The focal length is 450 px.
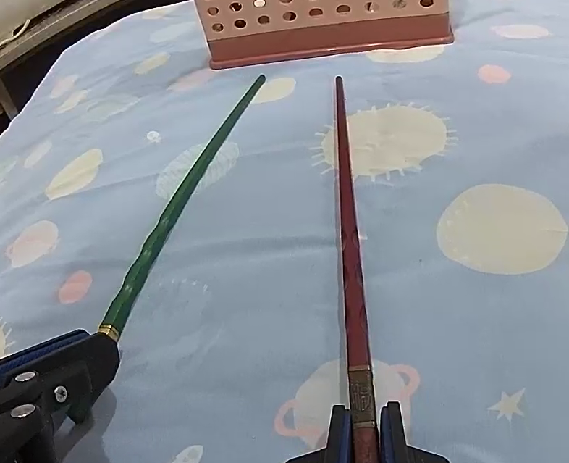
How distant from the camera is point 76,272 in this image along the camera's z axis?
0.206 meters

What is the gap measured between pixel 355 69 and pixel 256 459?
238mm

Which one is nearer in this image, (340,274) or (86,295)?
(340,274)

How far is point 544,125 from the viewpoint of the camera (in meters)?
0.194

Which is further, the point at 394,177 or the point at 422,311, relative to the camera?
the point at 394,177

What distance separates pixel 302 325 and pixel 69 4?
77.5 cm

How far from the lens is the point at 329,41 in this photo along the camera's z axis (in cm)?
30.2

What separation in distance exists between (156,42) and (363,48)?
0.232 metres

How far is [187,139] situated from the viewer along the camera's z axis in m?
0.265

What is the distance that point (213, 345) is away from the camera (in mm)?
154

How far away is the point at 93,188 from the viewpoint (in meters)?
0.259

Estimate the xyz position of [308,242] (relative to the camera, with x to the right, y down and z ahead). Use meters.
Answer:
(0.010, 0.004, 0.177)

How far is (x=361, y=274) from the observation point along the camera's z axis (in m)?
0.157

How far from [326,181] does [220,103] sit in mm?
124

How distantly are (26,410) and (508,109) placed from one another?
24.0cm

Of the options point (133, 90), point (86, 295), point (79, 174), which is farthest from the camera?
point (133, 90)

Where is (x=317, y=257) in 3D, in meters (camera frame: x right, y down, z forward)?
(0.012, 0.010, 0.170)

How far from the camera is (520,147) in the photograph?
7.34 inches

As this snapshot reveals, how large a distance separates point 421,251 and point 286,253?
52 mm

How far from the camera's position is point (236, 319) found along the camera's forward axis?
15.9cm

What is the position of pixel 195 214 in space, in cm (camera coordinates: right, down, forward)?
(-4.2, -0.9, 20.9)

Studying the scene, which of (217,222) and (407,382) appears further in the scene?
(217,222)

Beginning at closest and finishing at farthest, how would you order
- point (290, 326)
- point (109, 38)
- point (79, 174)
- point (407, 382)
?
point (407, 382) < point (290, 326) < point (79, 174) < point (109, 38)
